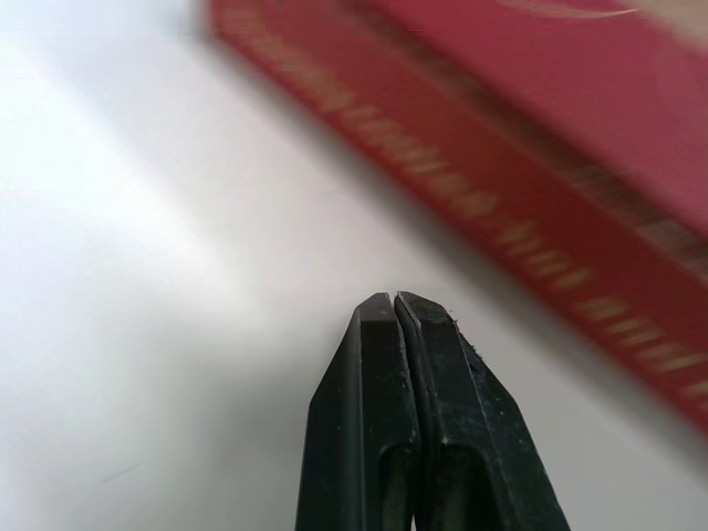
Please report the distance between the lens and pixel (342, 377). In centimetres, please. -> 6.7 centimetres
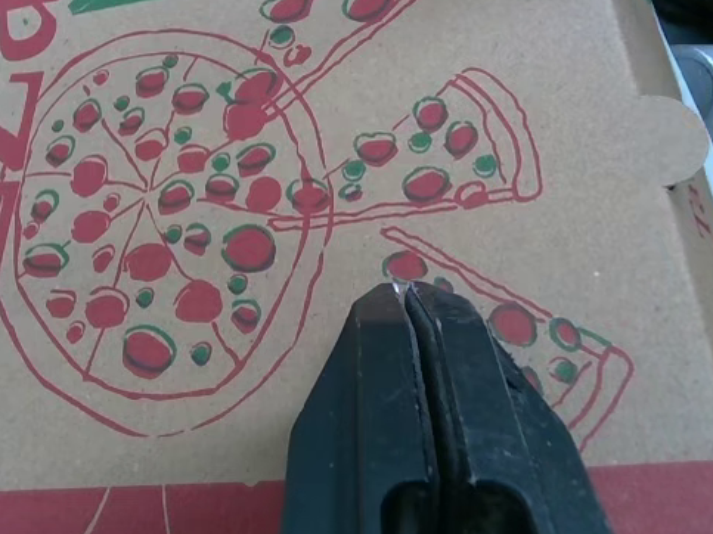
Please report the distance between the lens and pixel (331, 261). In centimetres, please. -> 11.1 centimetres
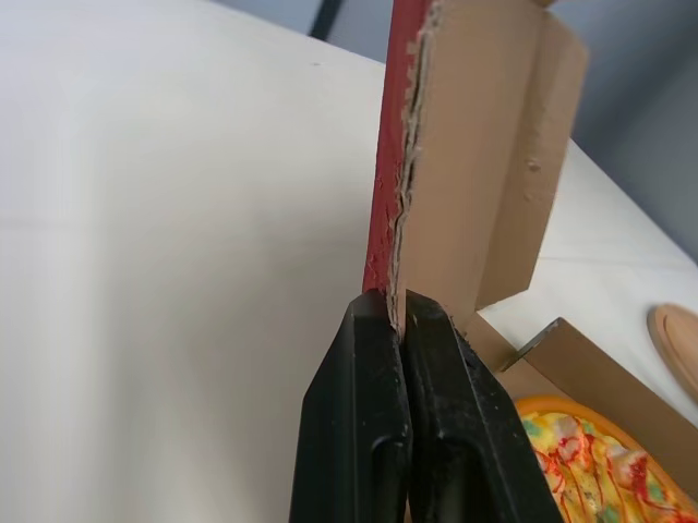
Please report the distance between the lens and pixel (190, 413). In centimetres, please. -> 19.7 centimetres
